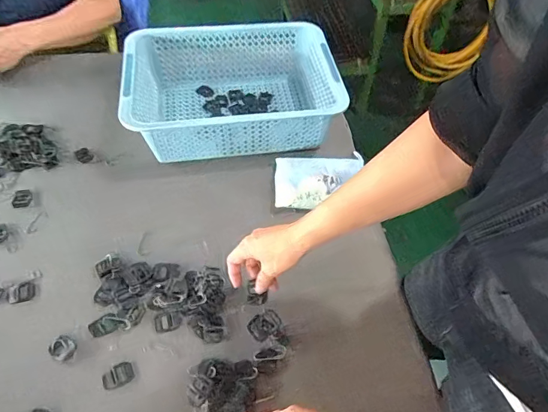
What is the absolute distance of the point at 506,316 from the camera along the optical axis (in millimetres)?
323

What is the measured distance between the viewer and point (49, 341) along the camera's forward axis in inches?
22.13

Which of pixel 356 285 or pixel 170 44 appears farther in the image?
pixel 170 44

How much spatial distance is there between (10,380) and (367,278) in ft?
1.704

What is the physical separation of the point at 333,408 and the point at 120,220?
1.492 feet

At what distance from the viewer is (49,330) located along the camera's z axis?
571 mm

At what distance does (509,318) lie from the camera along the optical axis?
0.320 metres

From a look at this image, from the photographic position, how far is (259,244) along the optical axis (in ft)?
1.567

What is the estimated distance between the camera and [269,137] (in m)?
0.749

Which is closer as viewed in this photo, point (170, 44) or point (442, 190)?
point (442, 190)

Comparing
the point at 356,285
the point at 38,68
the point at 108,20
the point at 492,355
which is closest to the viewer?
the point at 492,355

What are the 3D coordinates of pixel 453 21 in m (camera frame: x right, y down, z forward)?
(0.701, -0.719, 1.553)

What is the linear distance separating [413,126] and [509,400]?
269mm

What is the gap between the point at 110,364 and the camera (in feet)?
1.791

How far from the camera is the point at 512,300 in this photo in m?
0.309

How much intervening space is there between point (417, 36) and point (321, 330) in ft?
4.434

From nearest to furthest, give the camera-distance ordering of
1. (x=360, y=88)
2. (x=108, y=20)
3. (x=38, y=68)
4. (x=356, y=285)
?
1. (x=356, y=285)
2. (x=38, y=68)
3. (x=108, y=20)
4. (x=360, y=88)

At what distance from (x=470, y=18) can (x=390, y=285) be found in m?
1.430

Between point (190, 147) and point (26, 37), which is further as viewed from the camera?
point (26, 37)

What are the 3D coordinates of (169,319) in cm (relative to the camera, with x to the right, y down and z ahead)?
(-15.0, 16.5, 57.9)

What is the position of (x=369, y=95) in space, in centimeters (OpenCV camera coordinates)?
(43.5, -49.9, 180.1)

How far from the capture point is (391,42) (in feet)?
5.467

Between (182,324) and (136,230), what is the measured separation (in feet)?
0.637
